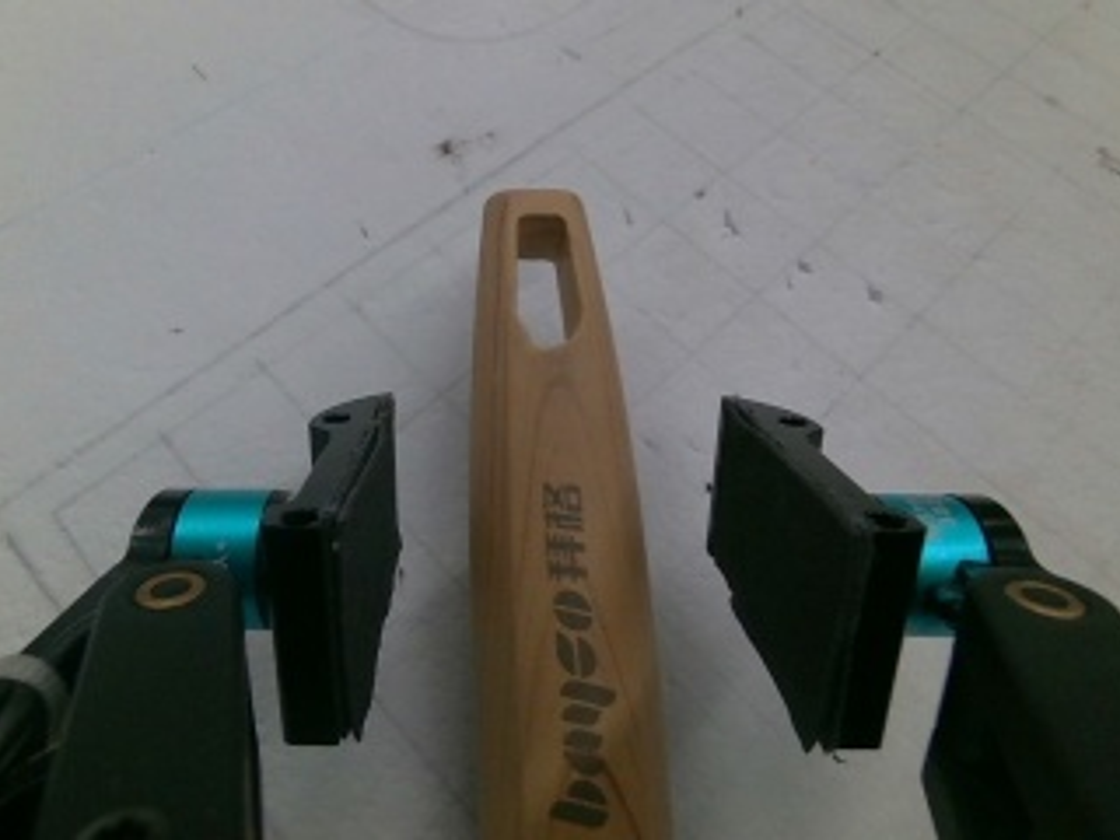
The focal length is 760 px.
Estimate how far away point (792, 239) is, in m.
0.151
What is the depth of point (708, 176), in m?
0.157
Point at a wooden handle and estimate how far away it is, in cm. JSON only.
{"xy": [554, 579], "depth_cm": 9.4}
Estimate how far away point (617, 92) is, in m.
0.167
